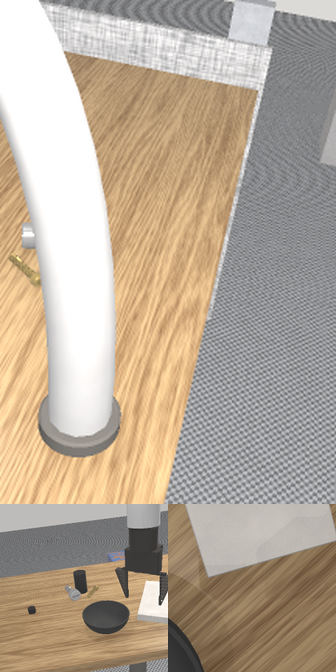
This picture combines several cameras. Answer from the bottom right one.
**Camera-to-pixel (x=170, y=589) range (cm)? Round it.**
19

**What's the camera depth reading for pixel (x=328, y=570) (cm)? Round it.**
19

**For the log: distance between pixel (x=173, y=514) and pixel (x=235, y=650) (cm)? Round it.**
11

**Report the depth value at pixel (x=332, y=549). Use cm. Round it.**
19

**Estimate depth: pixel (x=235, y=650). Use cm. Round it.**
20

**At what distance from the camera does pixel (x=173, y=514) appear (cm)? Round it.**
18

